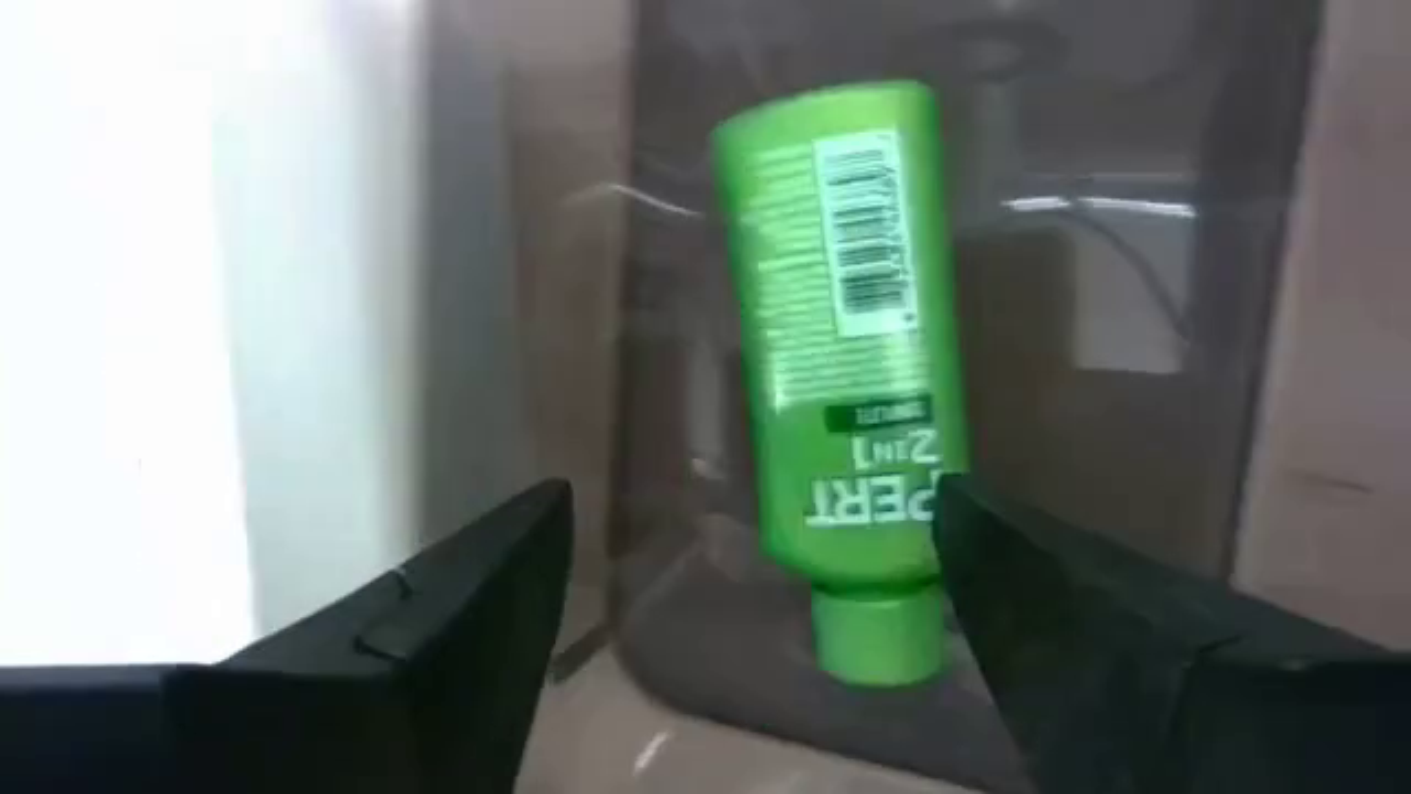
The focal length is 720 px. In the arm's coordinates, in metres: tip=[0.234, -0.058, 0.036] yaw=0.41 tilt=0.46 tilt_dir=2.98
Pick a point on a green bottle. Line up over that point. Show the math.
Green bottle: pixel (849, 351)
Spot straight below the gripper: (793, 495)
Offset right in the image: about 0.009 m
Offset up in the image: about 0.025 m
Image right, in the arm's axes = (cos(yaw), sin(yaw)) = (cos(0.41), sin(0.41)) = (0.917, 0.399)
Image up, in the arm's axes = (-sin(yaw), cos(yaw)) = (-0.399, 0.917)
Move = offset right * image right + offset up * image up = 0.009 * (0.917, 0.399) + 0.025 * (-0.399, 0.917) = (-0.002, 0.027) m
Target = tip + move = (0.234, -0.058) + (-0.002, 0.027) = (0.232, -0.031) m
Distance to move = sqrt((-0.002)^2 + 0.027^2) = 0.027 m
Lined up before the move (within 0.02 m)? 0.027 >= 0.02, so no
